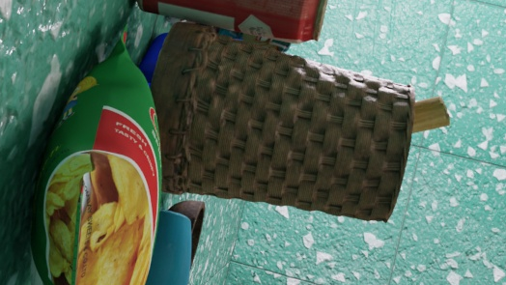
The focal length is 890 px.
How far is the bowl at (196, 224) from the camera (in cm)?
122.6
